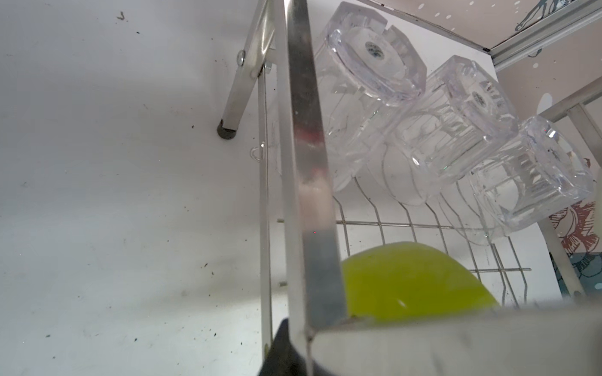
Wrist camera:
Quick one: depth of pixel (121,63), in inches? 9 inches.
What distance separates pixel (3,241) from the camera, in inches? 7 inches.
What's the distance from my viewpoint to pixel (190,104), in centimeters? 25 centimeters.
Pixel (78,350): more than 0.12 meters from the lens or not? Yes.
